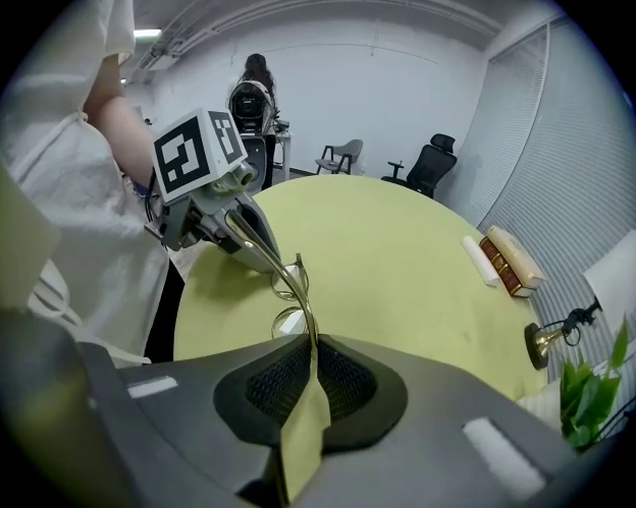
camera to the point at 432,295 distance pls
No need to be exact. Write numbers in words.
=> nine inches
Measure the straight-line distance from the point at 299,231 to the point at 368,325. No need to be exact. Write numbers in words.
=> eight inches
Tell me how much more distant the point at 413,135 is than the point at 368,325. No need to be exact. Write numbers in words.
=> fifty-five inches
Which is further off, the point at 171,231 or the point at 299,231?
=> the point at 299,231
